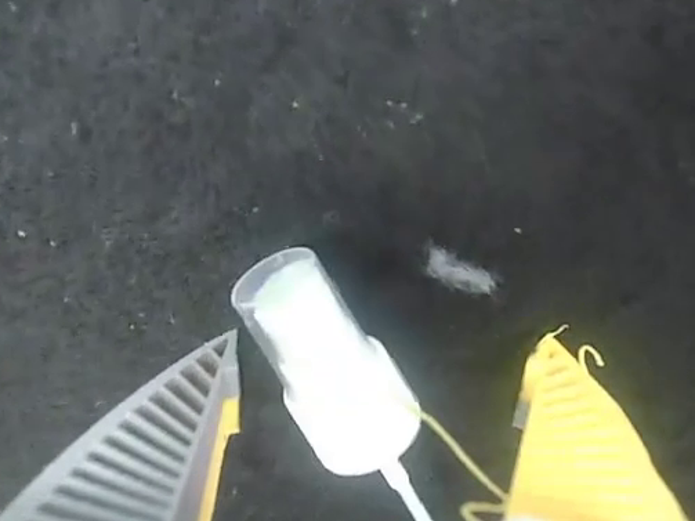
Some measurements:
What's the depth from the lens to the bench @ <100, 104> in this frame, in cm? It's about 11.0cm away.
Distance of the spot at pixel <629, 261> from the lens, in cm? Roughly 12.9cm.
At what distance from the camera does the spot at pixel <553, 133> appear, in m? Close to 0.114m.
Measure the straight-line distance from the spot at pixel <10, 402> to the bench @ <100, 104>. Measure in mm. I'd say 82mm.
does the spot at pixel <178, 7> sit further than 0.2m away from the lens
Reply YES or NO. NO
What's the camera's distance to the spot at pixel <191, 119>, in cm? Depth: 11.1cm.
